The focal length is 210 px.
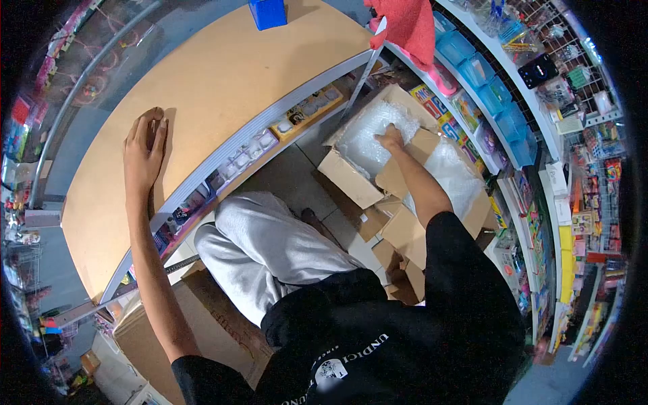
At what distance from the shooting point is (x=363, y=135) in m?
0.633

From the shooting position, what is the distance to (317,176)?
103.6 cm

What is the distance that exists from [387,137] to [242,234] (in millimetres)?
458

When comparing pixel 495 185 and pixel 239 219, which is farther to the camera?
pixel 495 185

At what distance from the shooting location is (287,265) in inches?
17.29

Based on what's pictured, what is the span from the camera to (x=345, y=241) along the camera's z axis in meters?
1.046

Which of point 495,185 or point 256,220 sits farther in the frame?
point 495,185

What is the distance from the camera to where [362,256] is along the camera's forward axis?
105.3 centimetres

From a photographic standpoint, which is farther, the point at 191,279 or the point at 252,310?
the point at 191,279

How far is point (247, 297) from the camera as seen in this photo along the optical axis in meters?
0.452

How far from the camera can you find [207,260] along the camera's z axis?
19.39 inches

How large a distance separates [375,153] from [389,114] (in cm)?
16.0

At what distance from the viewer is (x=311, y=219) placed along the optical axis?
1026 millimetres

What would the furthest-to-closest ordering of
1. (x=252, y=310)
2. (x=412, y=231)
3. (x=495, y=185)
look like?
1. (x=495, y=185)
2. (x=412, y=231)
3. (x=252, y=310)

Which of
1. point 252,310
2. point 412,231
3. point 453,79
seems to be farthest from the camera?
point 453,79

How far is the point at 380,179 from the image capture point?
1.928 feet

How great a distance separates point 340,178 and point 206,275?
54.2 centimetres

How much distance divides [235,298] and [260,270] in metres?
0.104

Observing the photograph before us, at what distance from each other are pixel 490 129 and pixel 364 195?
696 mm

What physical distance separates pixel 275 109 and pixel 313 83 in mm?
79

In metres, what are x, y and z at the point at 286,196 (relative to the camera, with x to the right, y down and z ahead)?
(-0.151, -0.047, 1.005)

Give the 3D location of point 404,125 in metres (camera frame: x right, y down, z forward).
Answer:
(0.279, -0.257, 0.590)

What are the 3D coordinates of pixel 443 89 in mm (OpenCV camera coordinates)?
(533, -494, 660)
